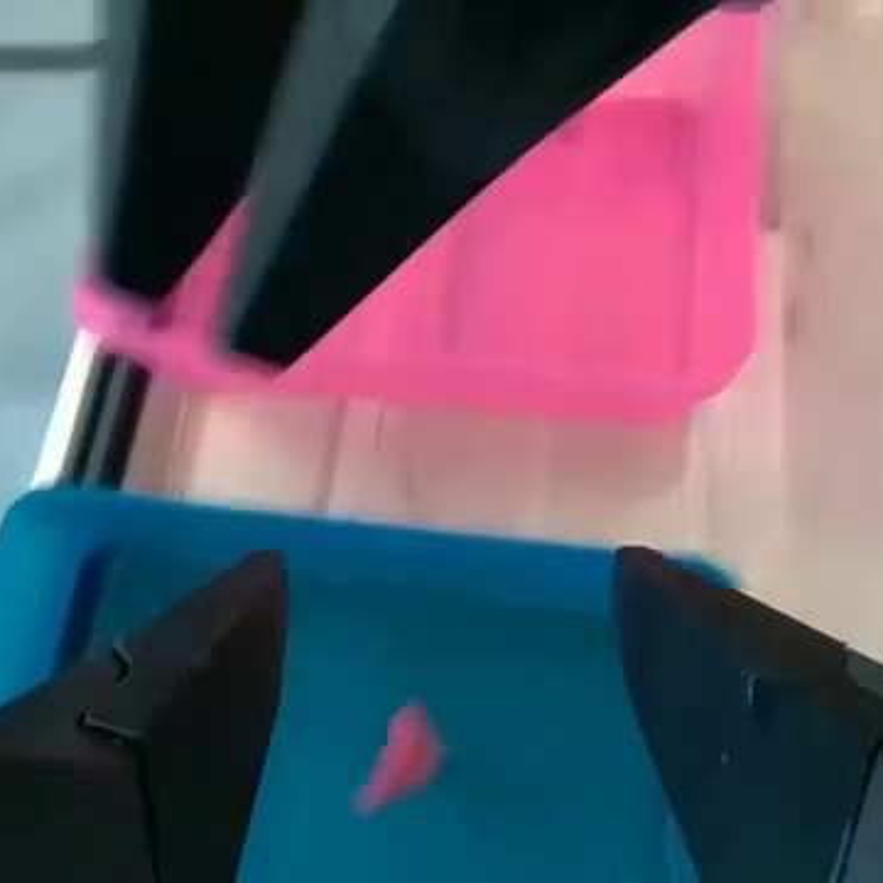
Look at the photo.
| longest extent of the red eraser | 0.036 m |
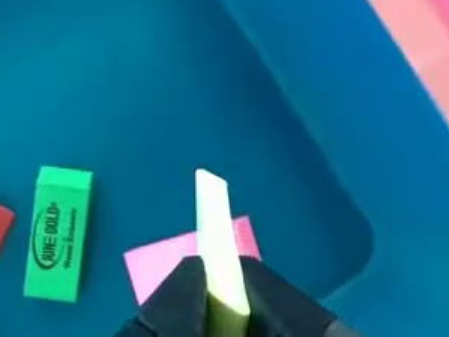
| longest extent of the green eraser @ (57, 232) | 0.049 m |
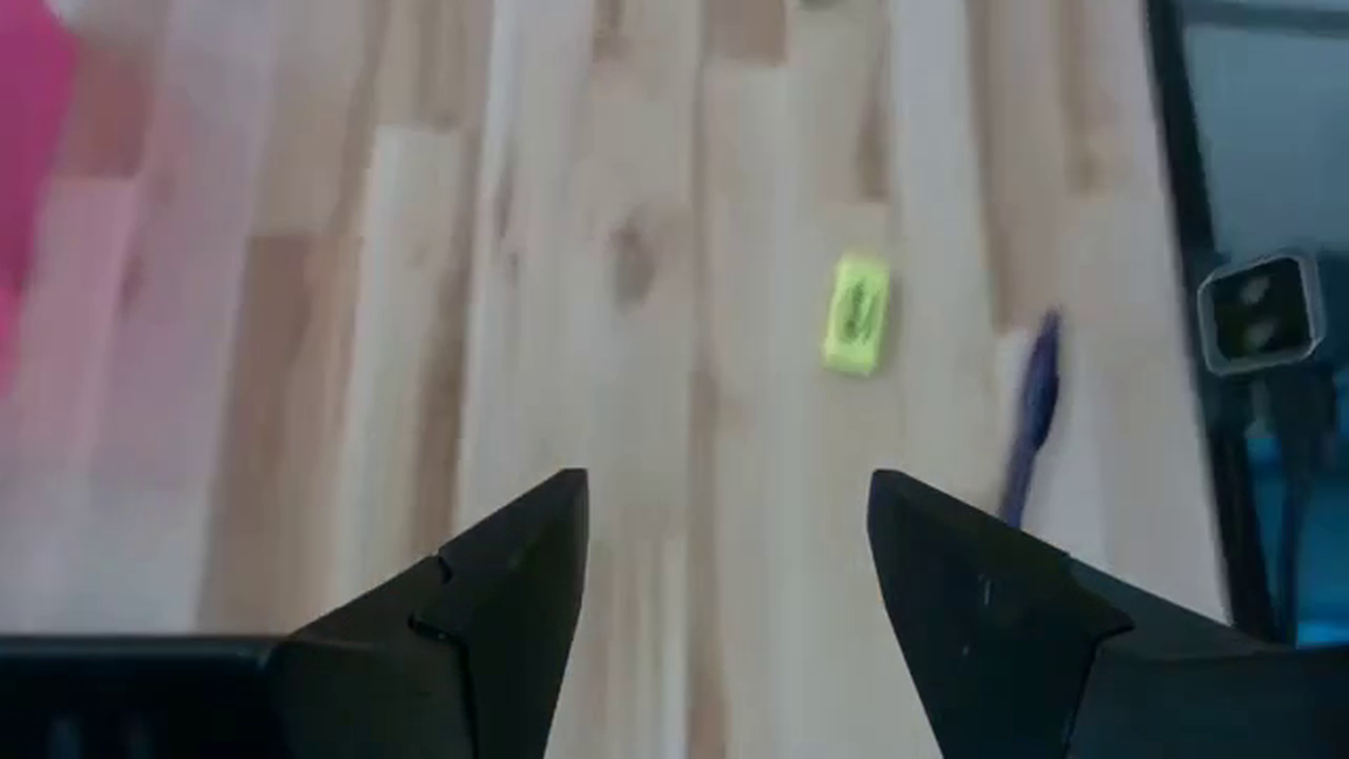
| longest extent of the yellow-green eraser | 0.052 m |
